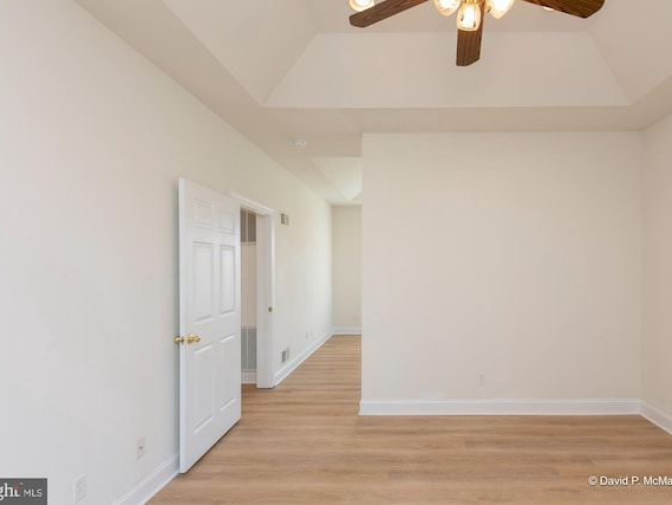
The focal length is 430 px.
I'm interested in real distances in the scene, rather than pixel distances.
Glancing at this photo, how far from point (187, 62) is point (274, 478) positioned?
8.95 feet

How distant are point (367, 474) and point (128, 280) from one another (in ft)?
6.49

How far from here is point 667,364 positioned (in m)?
3.58

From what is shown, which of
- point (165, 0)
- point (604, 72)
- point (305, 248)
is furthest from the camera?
point (305, 248)

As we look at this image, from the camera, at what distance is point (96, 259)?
7.21 feet

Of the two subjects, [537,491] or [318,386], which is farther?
[318,386]

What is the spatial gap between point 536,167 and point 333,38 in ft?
7.29

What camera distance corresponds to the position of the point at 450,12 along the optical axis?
1800 mm

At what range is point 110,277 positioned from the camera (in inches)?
90.5

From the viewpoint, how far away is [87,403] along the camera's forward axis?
2139 millimetres

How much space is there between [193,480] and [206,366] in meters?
0.74

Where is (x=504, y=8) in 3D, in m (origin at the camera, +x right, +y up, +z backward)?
(0.67, 0.96, -1.70)

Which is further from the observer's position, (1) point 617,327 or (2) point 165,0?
(1) point 617,327

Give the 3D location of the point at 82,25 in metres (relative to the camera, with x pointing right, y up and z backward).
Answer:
(-1.23, 1.10, -2.12)

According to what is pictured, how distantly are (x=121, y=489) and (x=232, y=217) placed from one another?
2.07m

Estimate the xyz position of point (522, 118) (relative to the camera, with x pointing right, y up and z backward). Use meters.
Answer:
(1.59, 1.14, -3.65)

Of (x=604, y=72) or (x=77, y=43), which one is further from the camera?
(x=604, y=72)

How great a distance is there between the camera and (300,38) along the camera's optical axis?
3121mm

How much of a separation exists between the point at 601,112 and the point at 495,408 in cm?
274

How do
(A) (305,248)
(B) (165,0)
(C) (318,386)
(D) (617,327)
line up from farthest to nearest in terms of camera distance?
(A) (305,248)
(C) (318,386)
(D) (617,327)
(B) (165,0)

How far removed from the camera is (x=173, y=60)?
105 inches

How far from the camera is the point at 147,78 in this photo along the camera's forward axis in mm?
2646

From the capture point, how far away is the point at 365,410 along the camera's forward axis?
13.3ft
